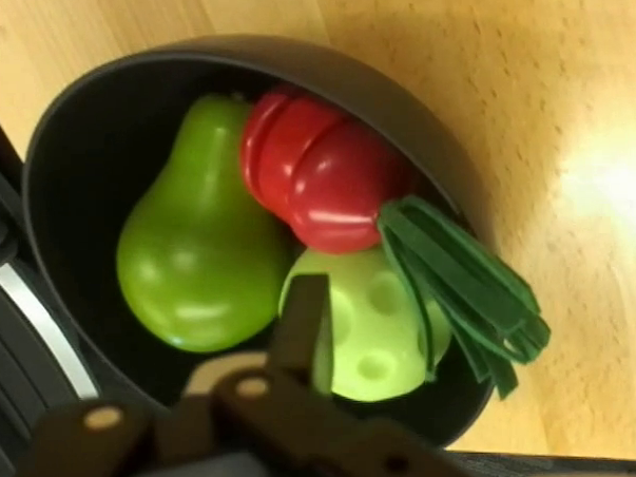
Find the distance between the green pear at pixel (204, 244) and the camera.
0.276 meters

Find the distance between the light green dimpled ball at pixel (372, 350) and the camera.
0.251 meters

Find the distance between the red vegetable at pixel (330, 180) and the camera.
0.235 meters

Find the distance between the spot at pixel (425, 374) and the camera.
0.261 meters

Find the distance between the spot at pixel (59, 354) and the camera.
1.297 meters

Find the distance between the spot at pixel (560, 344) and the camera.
0.304 meters

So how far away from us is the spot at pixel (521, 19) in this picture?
0.240 meters

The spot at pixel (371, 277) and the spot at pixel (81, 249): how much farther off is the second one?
0.048 meters

